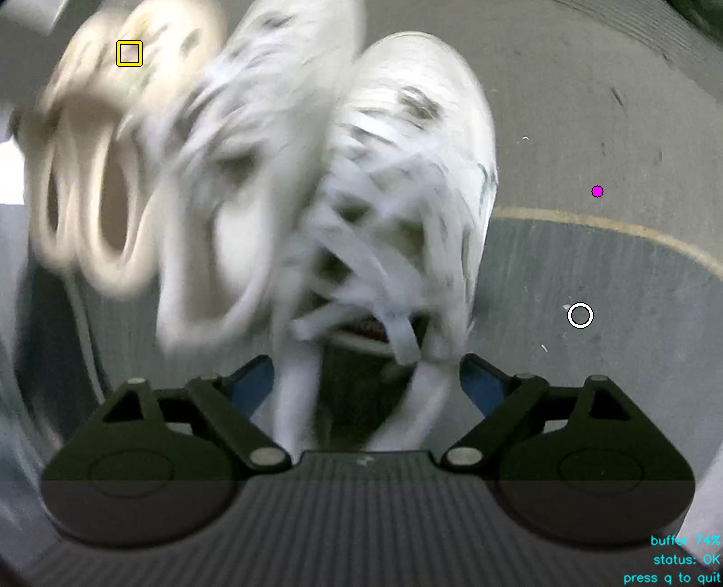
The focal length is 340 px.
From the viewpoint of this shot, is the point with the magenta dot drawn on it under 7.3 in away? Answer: no
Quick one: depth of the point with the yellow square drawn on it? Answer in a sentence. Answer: Relative to the camera, the point with the yellow square drawn on it sits at a depth of 8.0 in.
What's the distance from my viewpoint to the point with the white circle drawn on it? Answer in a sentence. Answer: The camera depth at the point with the white circle drawn on it is 9.6 in.
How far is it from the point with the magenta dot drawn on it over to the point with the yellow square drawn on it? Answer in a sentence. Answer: Straight-line distance, the point with the magenta dot drawn on it to the point with the yellow square drawn on it: 17.5 in.
